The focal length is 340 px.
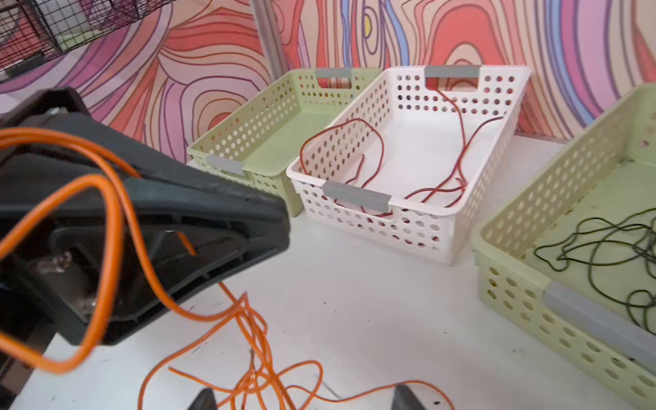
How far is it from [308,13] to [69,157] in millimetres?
714

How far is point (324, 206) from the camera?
1.403 feet

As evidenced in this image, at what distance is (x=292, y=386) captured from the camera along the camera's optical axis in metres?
0.31

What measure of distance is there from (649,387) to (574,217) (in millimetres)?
187

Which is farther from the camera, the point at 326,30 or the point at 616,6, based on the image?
the point at 326,30

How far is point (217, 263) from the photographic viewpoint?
11.1cm

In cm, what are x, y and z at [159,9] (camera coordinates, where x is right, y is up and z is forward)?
(-32.4, 34.8, 62.8)

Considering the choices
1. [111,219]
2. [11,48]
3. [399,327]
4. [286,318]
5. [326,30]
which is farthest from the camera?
[326,30]

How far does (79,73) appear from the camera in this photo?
565 millimetres

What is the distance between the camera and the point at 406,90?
585mm

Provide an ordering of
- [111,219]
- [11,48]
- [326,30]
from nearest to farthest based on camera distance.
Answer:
[111,219], [11,48], [326,30]

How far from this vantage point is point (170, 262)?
0.12m

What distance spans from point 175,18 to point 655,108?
74.0 cm

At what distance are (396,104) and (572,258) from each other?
351 mm

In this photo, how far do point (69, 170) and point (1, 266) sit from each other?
3.0cm

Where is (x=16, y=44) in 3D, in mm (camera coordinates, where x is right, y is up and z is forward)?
(-483, 232, 488)

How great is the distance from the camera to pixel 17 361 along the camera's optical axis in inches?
3.95

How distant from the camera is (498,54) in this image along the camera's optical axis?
519 millimetres

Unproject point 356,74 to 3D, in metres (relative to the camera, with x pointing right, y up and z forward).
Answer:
(0.046, 0.217, 0.617)

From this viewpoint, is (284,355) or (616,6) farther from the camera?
(616,6)

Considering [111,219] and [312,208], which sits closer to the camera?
[111,219]

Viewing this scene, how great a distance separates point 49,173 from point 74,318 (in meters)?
0.04

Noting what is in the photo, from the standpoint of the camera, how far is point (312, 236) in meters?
0.45
